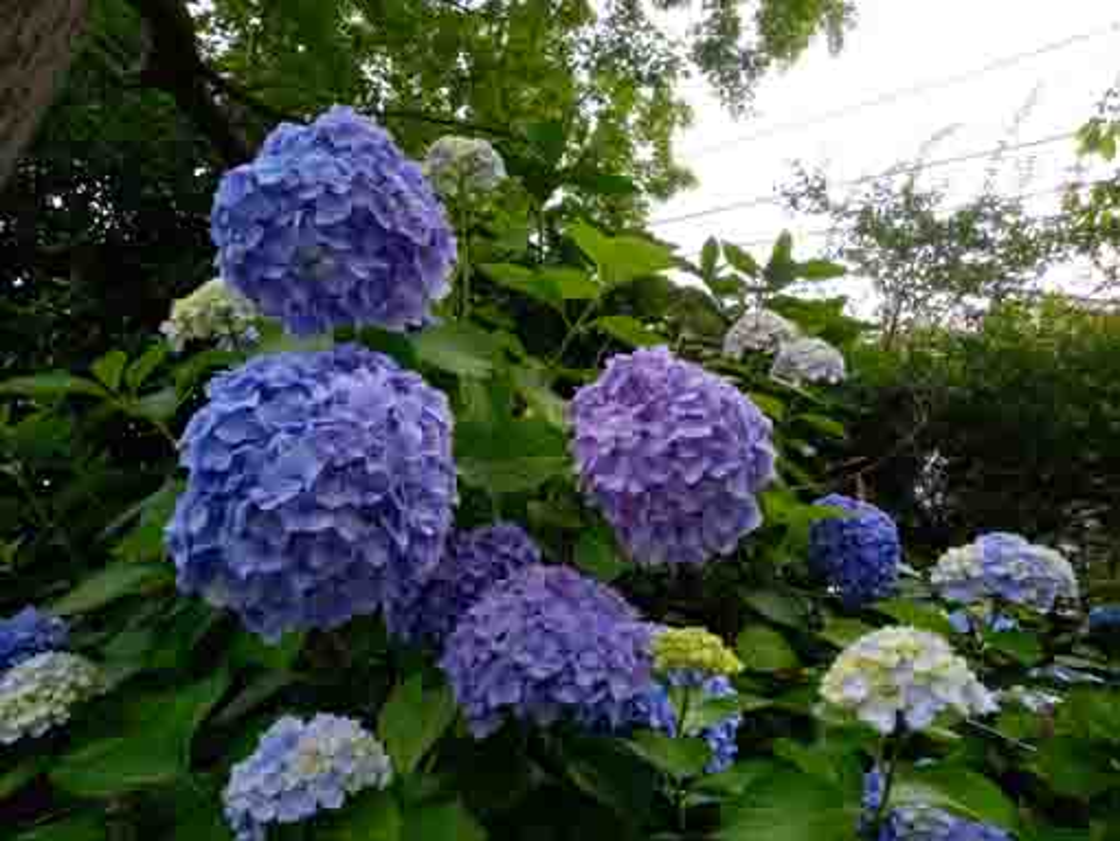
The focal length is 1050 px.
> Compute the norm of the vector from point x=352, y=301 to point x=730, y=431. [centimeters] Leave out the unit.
35.4
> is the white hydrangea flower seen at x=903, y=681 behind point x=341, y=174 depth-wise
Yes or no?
no
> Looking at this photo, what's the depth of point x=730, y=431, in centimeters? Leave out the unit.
94.2
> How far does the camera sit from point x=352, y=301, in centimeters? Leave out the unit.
91.3
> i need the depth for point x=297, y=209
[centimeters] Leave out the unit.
89.5
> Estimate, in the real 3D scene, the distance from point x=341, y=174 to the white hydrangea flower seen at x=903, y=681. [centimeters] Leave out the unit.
61.1
